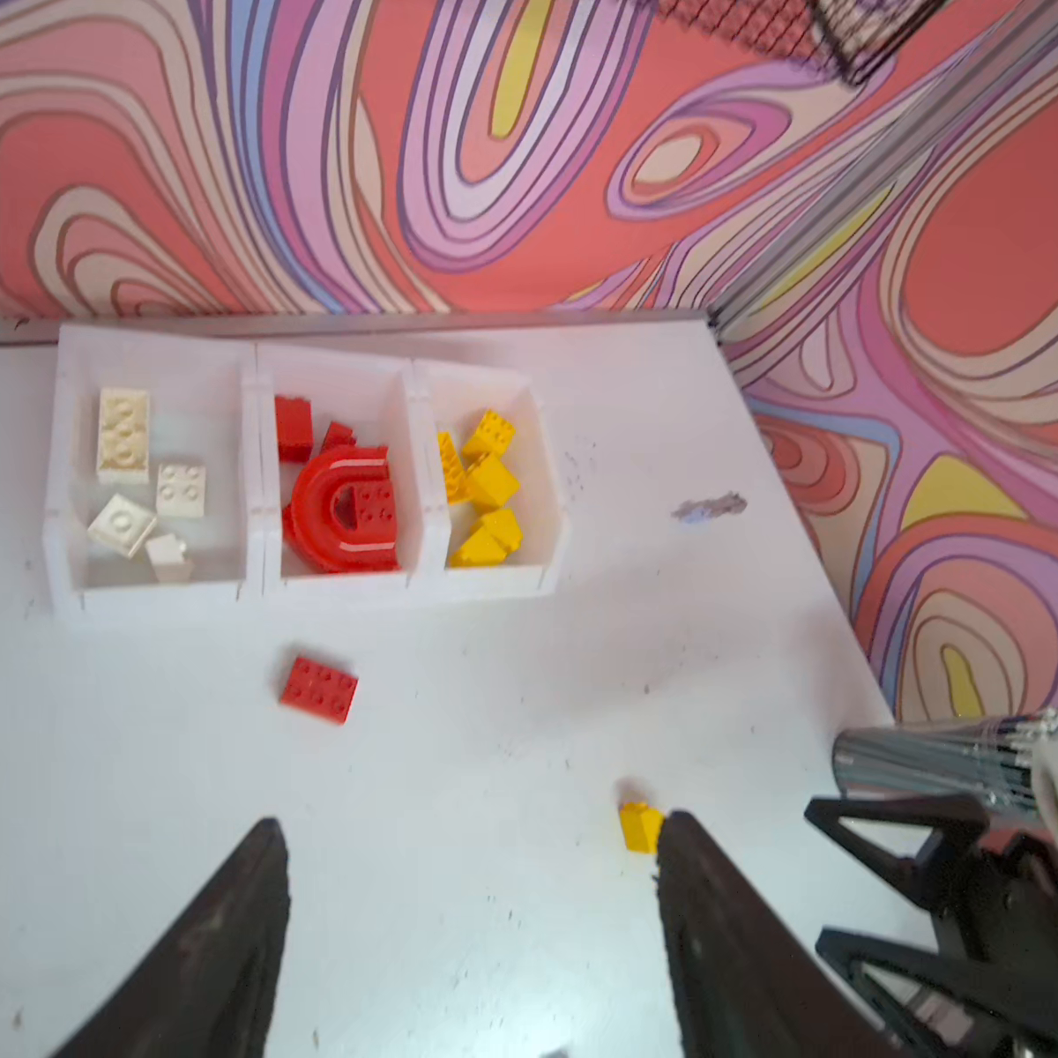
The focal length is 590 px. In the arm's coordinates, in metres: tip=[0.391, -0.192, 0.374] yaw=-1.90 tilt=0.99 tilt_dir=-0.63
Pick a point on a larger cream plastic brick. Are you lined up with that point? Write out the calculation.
Larger cream plastic brick: pixel (122, 406)
Going straight down, the gripper lands at: (247, 836)
Offset right in the picture ≈ -0.131 m
Offset up in the picture ≈ 0.268 m
Picture right, in the arm's axes = (cos(yaw), sin(yaw)) = (cos(-1.90), sin(-1.90)) = (-0.323, -0.946)
Picture up, in the arm's axes = (-sin(yaw), cos(yaw)) = (0.946, -0.323)
Move = offset right × picture right + offset up × picture up = -0.131 × (-0.323, -0.946) + 0.268 × (0.946, -0.323) = (0.296, 0.037) m
Target = tip + move = (0.391, -0.192) + (0.296, 0.037) = (0.687, -0.155) m
Length of the move = √(0.296² + 0.037²) = 0.298 m
Lined up (within 0.02 m)? 0.298 ≥ 0.02, so no
